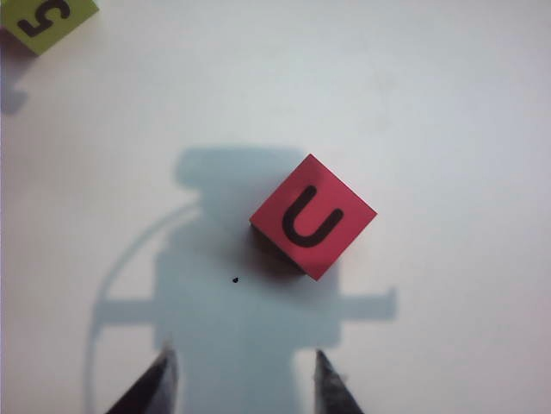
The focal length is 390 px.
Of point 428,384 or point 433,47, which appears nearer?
point 428,384

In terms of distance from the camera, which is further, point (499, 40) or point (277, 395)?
point (499, 40)

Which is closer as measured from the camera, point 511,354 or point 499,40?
point 511,354

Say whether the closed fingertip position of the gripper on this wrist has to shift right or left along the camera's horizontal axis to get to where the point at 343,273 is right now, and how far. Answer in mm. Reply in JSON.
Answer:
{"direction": "right", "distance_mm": 51}

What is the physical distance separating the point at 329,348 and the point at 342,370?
16mm

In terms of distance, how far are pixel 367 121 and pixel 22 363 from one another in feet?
0.892

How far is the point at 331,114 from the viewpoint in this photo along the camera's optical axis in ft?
0.888

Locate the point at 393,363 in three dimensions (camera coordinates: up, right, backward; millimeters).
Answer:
(-103, 74, -257)

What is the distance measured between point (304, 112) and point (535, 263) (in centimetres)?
18.8

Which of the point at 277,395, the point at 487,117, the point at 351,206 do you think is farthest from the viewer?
the point at 487,117

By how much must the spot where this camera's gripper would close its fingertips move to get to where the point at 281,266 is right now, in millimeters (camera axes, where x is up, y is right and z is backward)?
(-3, 10, -163)

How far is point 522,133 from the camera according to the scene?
0.277 metres

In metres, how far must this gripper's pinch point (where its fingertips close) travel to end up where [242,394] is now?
0.176

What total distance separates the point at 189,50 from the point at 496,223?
0.241 m

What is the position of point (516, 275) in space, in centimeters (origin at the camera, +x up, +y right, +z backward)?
(-4.7, 16.0, -26.7)

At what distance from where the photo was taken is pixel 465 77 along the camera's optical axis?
0.278 m

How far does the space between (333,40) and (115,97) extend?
0.154 metres

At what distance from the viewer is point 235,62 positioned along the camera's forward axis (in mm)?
270

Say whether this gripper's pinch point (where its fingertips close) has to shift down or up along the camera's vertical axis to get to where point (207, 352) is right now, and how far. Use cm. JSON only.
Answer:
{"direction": "down", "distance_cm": 5.6}

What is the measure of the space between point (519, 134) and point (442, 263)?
108mm

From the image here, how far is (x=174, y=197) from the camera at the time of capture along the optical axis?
259 mm

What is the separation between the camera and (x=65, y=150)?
258 millimetres

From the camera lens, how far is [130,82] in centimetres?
26.5

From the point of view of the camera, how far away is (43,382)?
0.799 feet

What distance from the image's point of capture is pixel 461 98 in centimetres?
27.7

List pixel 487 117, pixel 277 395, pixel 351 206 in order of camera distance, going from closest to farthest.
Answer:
1. pixel 351 206
2. pixel 277 395
3. pixel 487 117

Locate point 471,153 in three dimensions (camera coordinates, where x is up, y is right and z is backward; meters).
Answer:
(0.037, 0.133, -0.273)
